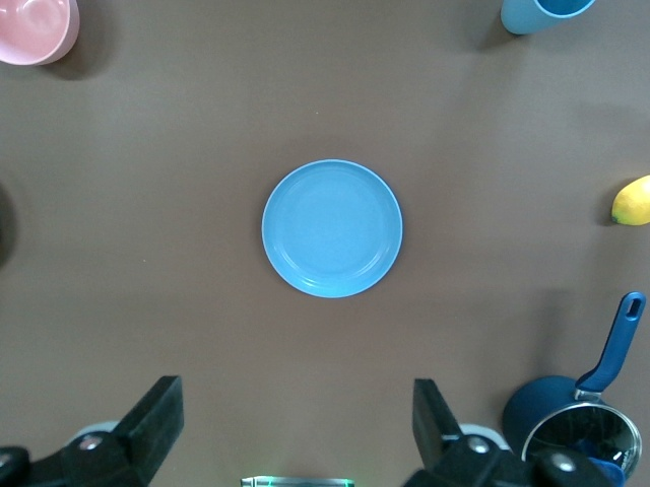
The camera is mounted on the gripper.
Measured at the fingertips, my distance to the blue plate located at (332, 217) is 41.8 centimeters.
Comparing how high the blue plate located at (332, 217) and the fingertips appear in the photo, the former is higher.
